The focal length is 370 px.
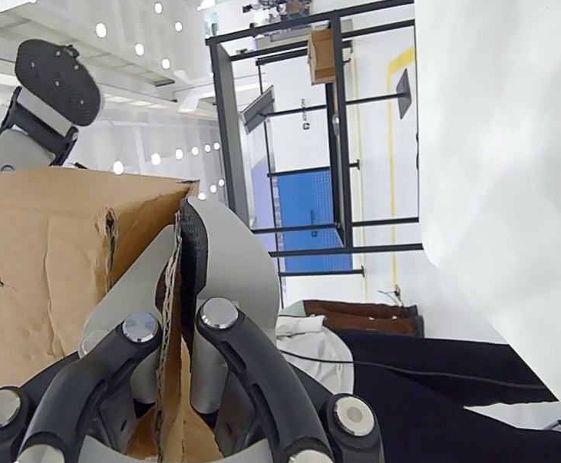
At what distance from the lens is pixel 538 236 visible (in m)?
0.29

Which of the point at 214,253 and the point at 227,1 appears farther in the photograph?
the point at 227,1

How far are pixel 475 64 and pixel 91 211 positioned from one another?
367mm

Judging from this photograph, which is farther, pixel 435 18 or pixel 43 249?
pixel 435 18

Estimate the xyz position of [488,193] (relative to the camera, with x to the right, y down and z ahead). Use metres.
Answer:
(0.179, -0.033, 0.356)

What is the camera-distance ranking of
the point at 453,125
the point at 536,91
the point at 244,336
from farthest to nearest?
the point at 453,125, the point at 536,91, the point at 244,336

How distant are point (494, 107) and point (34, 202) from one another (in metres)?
0.35

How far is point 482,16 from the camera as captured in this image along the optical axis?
0.32m

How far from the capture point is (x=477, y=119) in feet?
1.17

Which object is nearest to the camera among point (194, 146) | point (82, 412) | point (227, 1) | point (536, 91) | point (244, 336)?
point (82, 412)

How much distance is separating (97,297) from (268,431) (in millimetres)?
57

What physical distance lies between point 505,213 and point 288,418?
0.32 m

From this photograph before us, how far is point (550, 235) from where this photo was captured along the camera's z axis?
0.911ft

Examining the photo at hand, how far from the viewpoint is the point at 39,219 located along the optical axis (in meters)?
0.09

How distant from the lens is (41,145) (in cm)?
21.7

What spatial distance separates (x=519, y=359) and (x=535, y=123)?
2.807 feet

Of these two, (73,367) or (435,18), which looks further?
(435,18)

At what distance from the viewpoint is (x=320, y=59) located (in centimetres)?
130.4

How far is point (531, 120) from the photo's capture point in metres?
0.28

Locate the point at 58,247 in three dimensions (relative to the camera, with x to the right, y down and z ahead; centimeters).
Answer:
(-5.9, 0.5, 8.9)

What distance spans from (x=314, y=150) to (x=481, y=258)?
4.04 metres

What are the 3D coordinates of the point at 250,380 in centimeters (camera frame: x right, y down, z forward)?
(-0.6, 3.0, 7.4)

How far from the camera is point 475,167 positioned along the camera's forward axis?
374mm
